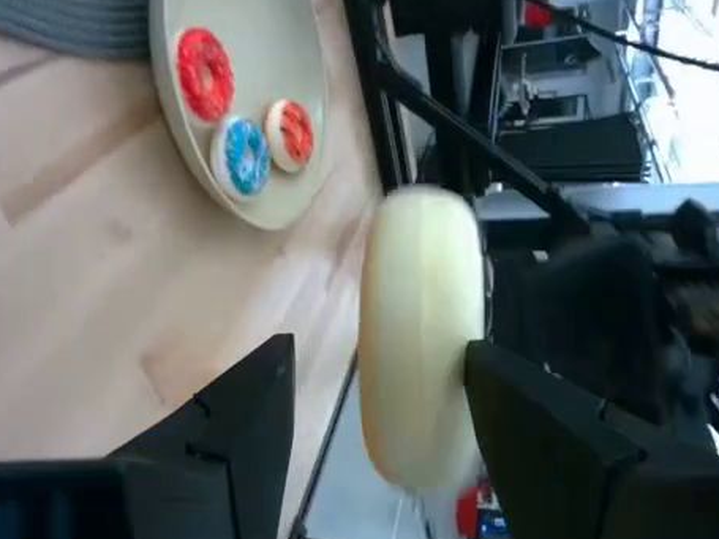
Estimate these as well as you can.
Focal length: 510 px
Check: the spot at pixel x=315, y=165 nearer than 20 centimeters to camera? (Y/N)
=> N
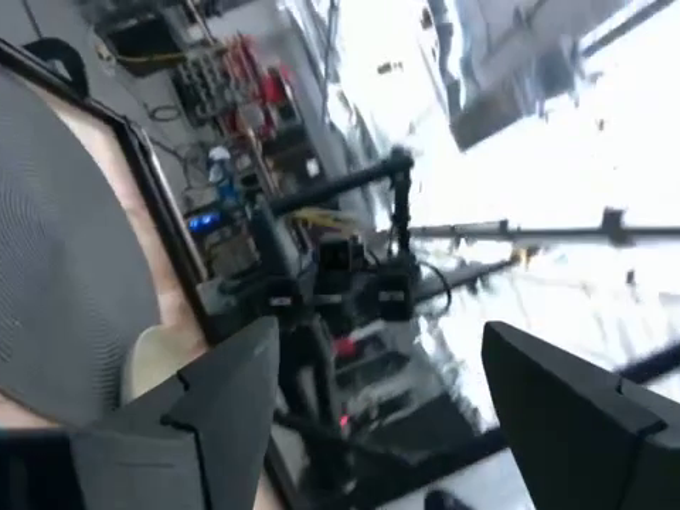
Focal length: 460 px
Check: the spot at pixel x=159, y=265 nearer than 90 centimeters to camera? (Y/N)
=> Y
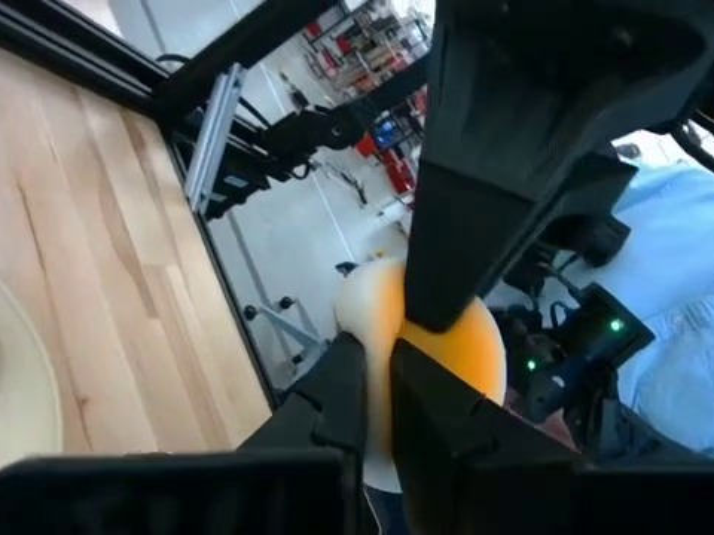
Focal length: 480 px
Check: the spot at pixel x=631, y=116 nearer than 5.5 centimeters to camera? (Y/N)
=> N
